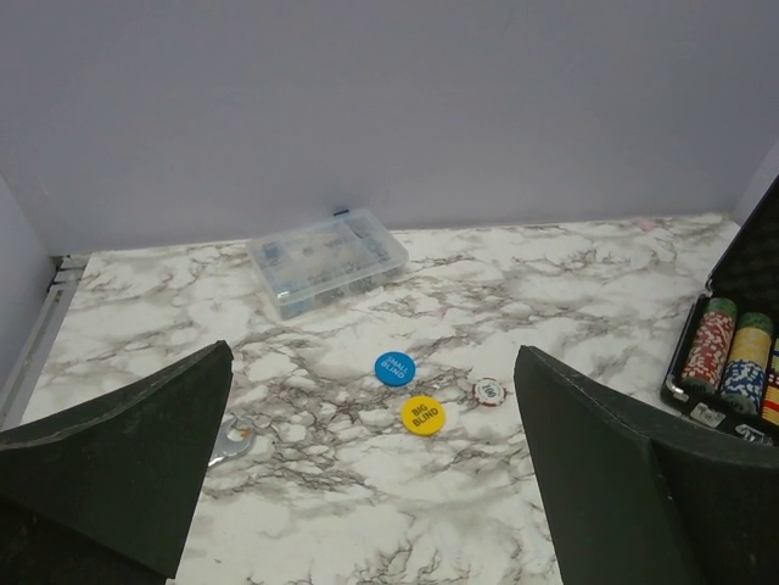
Query: How far is the fingertip position from the blue disc at (396,368) in inches?
Result: Estimated at 17.3 inches.
Query: distance gripper fingertips→the yellow disc at (422,414) in inches?
Result: The yellow disc at (422,414) is 16.1 inches away.
